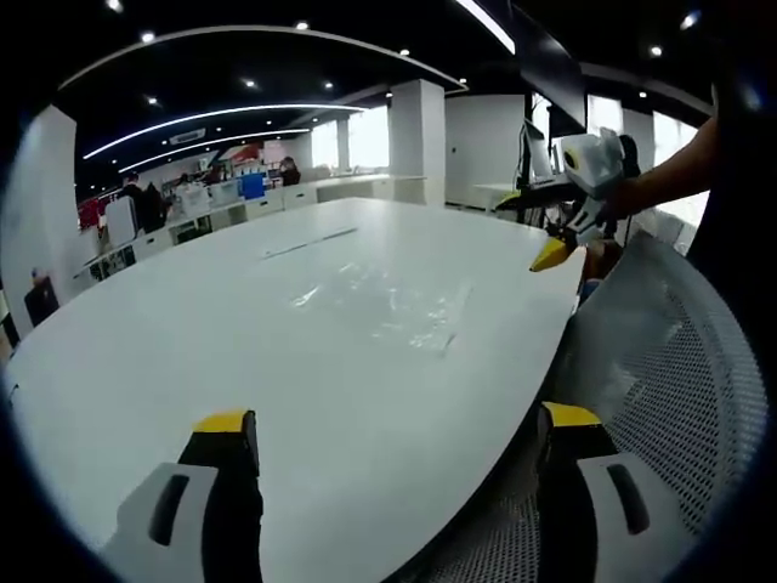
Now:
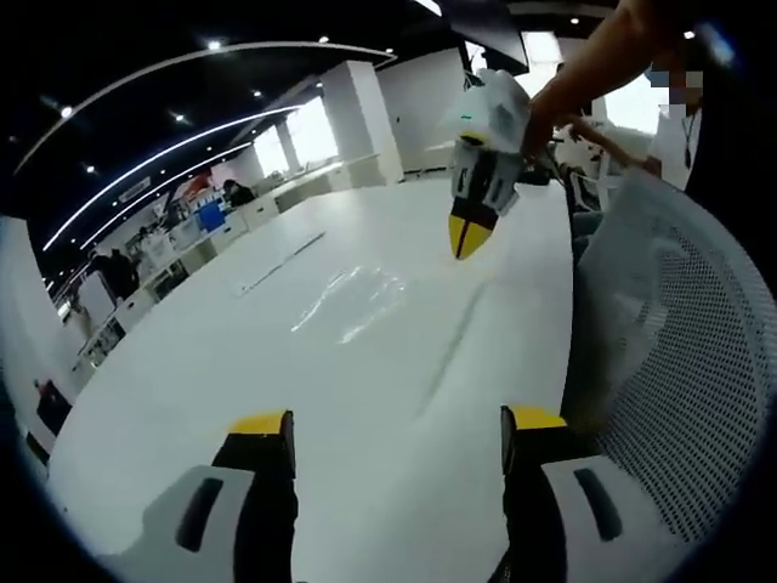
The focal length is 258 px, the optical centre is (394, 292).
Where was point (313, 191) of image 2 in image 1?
[355, 193]
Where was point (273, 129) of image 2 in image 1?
[334, 124]
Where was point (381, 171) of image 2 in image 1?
[425, 195]
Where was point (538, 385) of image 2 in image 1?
[506, 409]
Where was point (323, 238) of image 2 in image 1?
[353, 233]
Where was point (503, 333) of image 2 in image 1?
[487, 356]
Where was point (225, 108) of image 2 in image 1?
[295, 89]
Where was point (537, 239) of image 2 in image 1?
[546, 288]
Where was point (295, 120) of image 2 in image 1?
[357, 122]
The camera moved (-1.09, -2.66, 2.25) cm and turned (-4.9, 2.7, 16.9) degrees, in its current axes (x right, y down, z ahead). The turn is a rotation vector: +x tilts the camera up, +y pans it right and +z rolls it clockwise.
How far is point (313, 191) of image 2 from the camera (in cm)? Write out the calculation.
Match in image 1: (355, 193)
Lens distortion: too large to triangulate
Depth ≈ 291.8 cm
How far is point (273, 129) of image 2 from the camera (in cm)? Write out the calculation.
Match in image 1: (334, 124)
Lens distortion: too large to triangulate
Depth ≈ 475.6 cm
